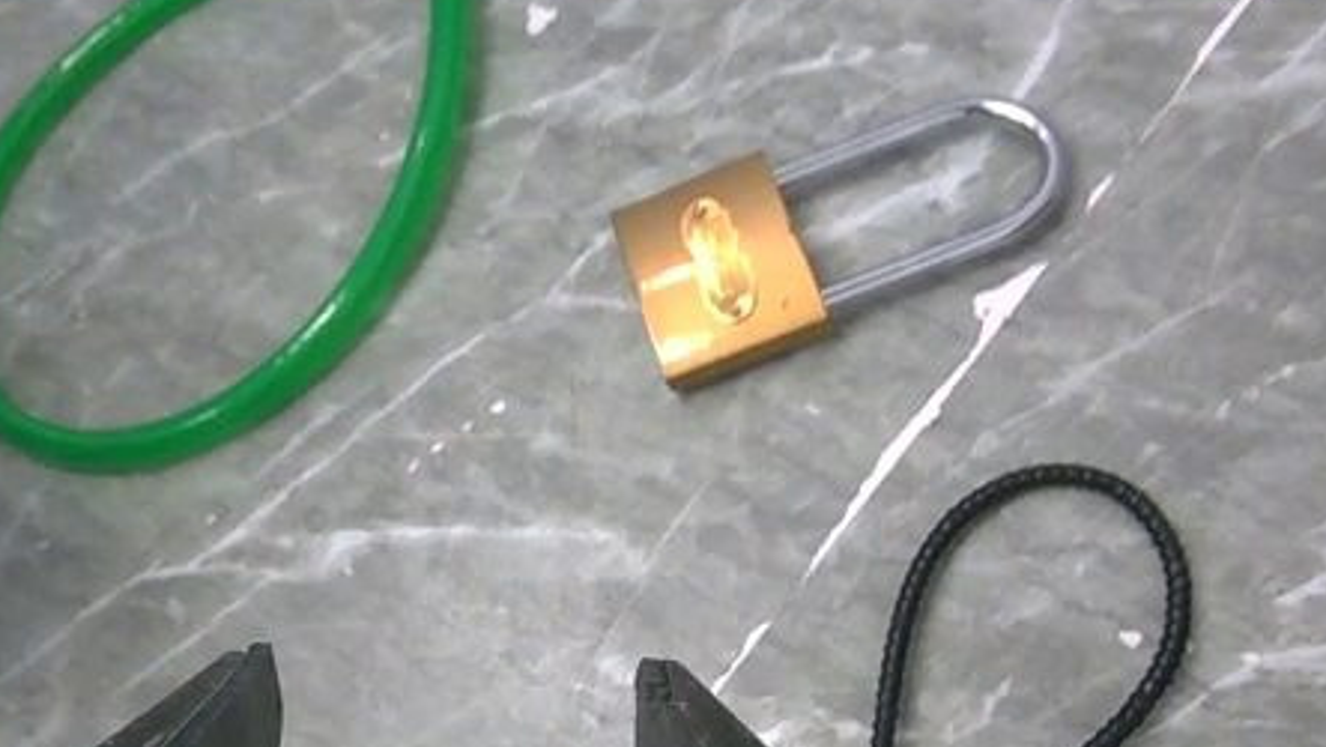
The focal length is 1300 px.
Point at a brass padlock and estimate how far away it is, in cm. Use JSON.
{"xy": [724, 282], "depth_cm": 34.1}
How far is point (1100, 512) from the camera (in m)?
0.303
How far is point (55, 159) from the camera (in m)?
0.475
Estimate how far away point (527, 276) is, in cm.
38.3
